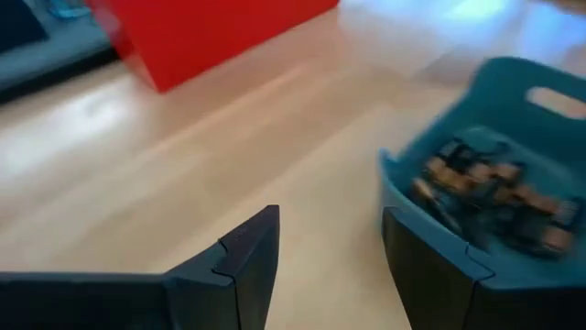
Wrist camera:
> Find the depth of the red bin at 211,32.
28.1 centimeters
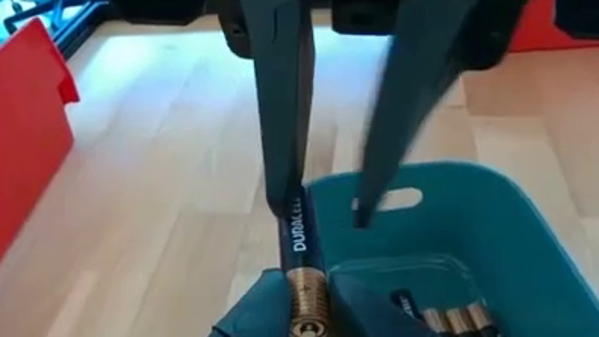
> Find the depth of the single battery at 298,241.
10.6 centimeters
